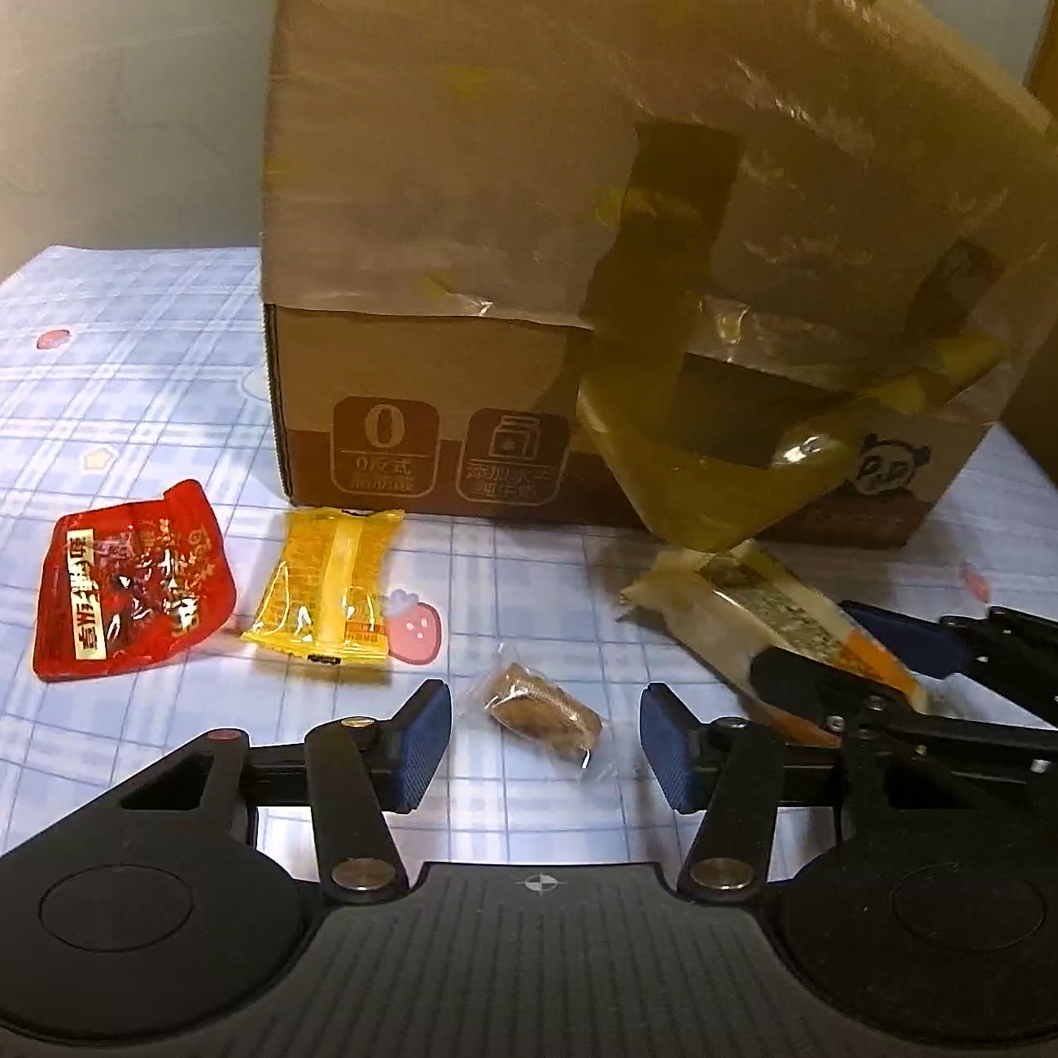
The true width of the small brown snack located at [541, 713] is 0.019m.
In camera coordinates, the small brown snack located at [541, 713] has a depth of 0.182m.
At its longest, the small brown snack located at [541, 713] measures roughly 0.039m.
